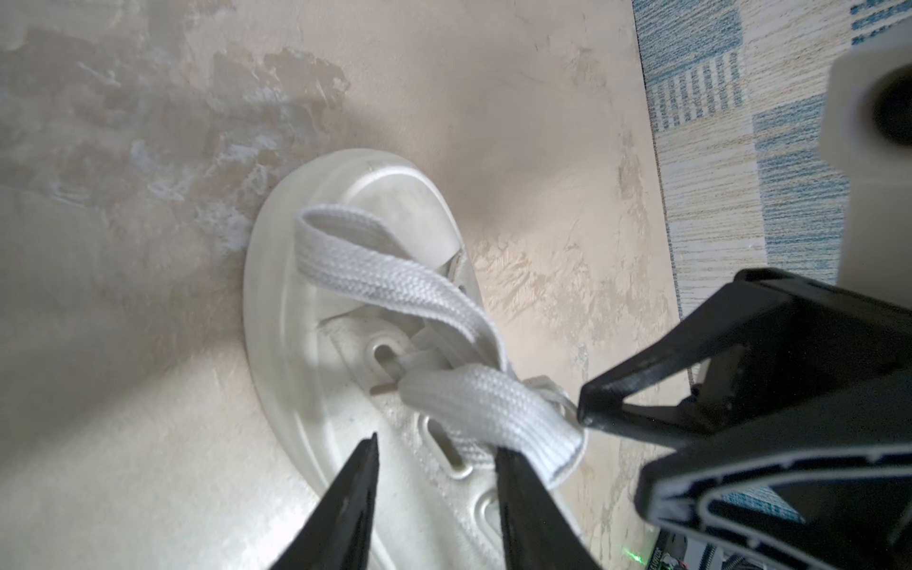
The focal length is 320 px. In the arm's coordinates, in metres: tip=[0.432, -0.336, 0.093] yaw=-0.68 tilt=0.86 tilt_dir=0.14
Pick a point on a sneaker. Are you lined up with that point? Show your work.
Sneaker: at (375, 345)
Going straight down, the gripper lands at: (403, 443)
Offset right in the picture ≈ -0.008 m
Offset up in the picture ≈ 0.031 m
Picture right, in the arm's axes = (cos(yaw), sin(yaw)) = (cos(-0.68), sin(-0.68)) = (0.778, -0.629)
Picture up, in the arm's axes = (-sin(yaw), cos(yaw)) = (0.629, 0.778)
Move = offset right * picture right + offset up * picture up = -0.008 * (0.778, -0.629) + 0.031 * (0.629, 0.778) = (0.013, 0.029) m
Target = tip + move = (0.432, -0.336) + (0.013, 0.029) = (0.445, -0.307) m
Distance to move = sqrt(0.013^2 + 0.029^2) = 0.032 m
Lined up (within 0.02 m)? 0.032 >= 0.02, so no
